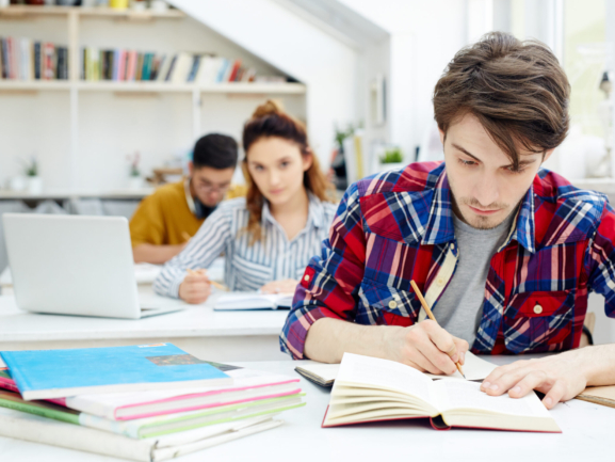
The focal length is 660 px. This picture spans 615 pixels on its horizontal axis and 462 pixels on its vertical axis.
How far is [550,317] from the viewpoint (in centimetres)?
129

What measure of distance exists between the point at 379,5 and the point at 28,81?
2.72 meters

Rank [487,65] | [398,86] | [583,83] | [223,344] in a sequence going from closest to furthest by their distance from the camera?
[487,65], [223,344], [583,83], [398,86]

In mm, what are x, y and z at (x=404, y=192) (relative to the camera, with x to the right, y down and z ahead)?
(194, -77, 1321)

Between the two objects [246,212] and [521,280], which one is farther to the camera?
[246,212]

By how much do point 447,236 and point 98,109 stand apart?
4303 millimetres

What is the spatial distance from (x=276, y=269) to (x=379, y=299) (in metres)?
0.93

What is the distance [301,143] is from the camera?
225 cm

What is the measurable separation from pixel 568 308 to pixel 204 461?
33.5 inches

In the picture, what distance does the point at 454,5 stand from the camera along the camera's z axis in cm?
332

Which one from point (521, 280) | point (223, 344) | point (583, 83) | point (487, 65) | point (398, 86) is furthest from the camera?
point (398, 86)

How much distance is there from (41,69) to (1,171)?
2.74 feet

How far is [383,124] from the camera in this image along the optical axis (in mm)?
3601

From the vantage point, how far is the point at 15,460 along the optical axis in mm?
724

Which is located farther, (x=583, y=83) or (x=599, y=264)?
(x=583, y=83)

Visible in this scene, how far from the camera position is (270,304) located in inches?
71.9

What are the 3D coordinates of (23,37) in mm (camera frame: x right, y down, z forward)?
(-2109, -1435, 4851)

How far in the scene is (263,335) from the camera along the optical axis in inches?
64.4

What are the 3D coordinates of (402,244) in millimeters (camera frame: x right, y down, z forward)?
(186, 27, 1294)

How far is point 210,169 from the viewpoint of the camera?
9.74ft

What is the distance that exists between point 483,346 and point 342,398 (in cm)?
54

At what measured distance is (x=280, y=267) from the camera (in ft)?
7.25

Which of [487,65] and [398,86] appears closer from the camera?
[487,65]
